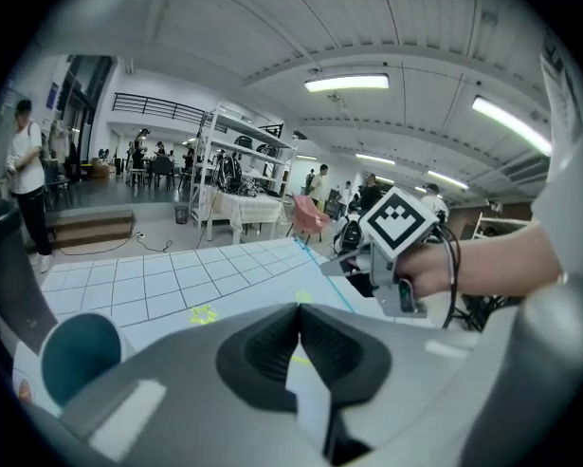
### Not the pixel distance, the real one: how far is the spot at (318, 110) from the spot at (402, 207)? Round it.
Looks like 3.8 metres.

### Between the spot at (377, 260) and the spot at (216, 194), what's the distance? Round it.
Close to 1.7 metres.

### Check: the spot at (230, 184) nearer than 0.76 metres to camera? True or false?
false

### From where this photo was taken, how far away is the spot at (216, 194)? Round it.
1.5 metres from the camera.

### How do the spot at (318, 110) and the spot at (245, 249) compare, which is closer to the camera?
The spot at (245, 249) is nearer.

